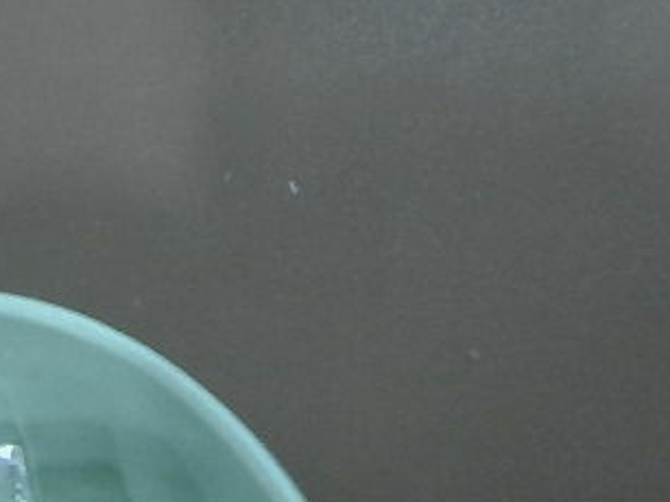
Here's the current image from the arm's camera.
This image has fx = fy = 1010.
1. How far does the surface at x=657, y=433 lie from the point of view of this shot? Tell me briefly.
Somewhere near 0.190 meters.
2. I'd like the distance from the camera to the surface at x=324, y=53. Tell me briefly.
Depth: 0.206 meters.
3. What is the true 3D distance from the surface at x=341, y=3 to the surface at x=5, y=389? Tell me briefly.
About 0.101 meters, straight-line.
4. If you measured from the camera, would the surface at x=118, y=1 or the surface at x=5, y=389 be closer? Tell me briefly.
The surface at x=5, y=389, I think.
5. Distance from the surface at x=31, y=363 to the surface at x=324, y=53? Tell me briefly.
approx 0.084 meters
6. how far is the surface at x=657, y=433 from the surface at x=118, y=1 in real life
Tell me briefly.
Straight line: 0.139 meters.
7. What depth would a depth sensor at the camera report for the surface at x=31, y=363? Tell me briefly.
That's 0.184 meters.
8. Let me know the depth of the surface at x=103, y=118. Tell me briefly.
Maybe 0.210 meters.
